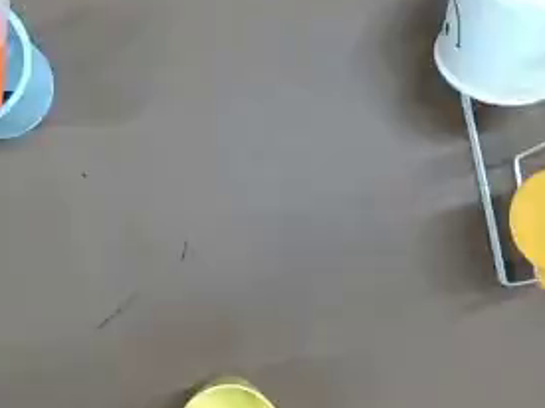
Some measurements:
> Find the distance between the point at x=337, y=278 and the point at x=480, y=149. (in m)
0.154 metres
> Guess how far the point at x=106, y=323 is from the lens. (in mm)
607 millimetres
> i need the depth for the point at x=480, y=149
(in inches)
24.6 inches
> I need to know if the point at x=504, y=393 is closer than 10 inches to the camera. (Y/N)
N
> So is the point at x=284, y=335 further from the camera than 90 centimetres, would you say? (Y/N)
N
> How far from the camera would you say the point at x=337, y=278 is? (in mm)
618 millimetres
